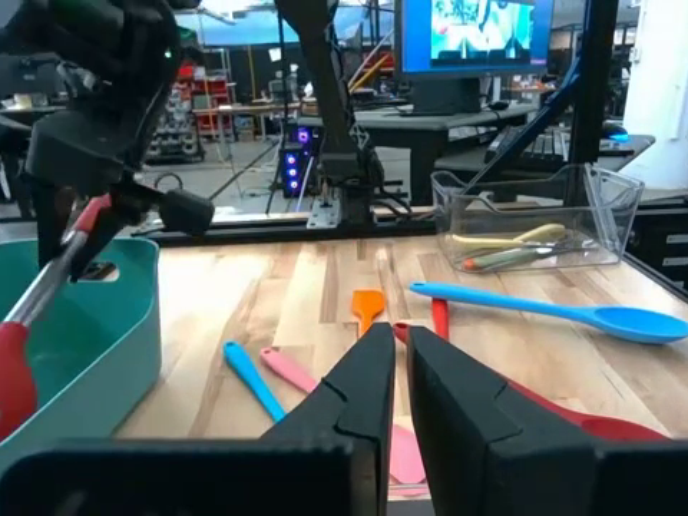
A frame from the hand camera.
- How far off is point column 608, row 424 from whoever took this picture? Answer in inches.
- approximately 13.0 inches
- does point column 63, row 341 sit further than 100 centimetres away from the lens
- no
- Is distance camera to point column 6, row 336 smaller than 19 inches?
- yes
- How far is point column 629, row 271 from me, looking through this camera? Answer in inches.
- approximately 24.0 inches
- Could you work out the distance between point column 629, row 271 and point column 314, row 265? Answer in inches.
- approximately 17.0 inches
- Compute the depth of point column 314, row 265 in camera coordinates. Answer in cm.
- approximately 67.4 centimetres
